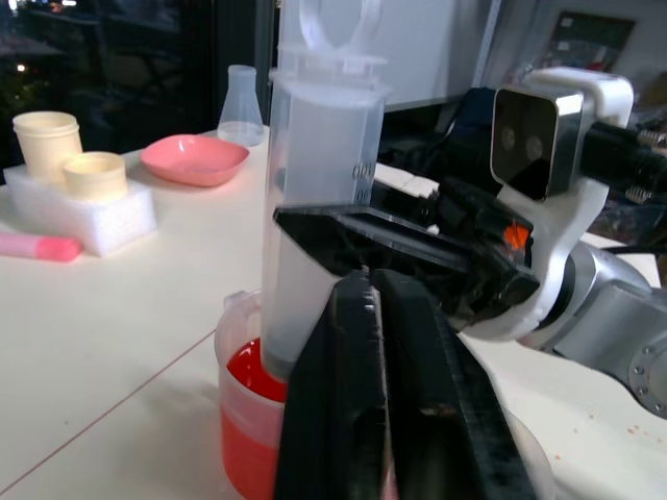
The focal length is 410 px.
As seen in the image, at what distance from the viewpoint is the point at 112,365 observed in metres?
0.329

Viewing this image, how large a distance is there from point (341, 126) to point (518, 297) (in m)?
0.087

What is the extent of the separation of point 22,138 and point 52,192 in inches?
2.63

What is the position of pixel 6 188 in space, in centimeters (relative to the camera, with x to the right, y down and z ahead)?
(-41.8, -8.2, 51.7)

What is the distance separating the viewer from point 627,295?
194mm

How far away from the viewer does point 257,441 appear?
8.58 inches

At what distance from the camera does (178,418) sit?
0.297 meters

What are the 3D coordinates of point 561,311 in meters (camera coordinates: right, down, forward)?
(0.108, 0.029, 0.196)

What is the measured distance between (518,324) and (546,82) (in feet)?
0.321

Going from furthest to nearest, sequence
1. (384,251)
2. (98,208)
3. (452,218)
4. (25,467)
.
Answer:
(98,208)
(25,467)
(452,218)
(384,251)

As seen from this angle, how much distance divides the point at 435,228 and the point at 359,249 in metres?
0.055

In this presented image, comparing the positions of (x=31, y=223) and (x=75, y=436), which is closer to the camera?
(x=75, y=436)

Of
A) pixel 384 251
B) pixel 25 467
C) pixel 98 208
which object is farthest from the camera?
pixel 98 208

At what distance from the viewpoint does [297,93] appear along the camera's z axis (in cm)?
13.3

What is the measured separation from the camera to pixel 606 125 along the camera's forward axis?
0.143 meters

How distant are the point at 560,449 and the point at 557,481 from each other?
0.098ft

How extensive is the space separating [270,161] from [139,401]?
0.798ft

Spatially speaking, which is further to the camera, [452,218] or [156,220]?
[156,220]

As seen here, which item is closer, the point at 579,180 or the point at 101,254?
the point at 579,180

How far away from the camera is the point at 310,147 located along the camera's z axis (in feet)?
0.452

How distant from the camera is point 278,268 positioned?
6.53 inches

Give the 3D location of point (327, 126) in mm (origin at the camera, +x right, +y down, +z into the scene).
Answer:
(-2, -41, 134)

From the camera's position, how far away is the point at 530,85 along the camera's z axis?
159 millimetres
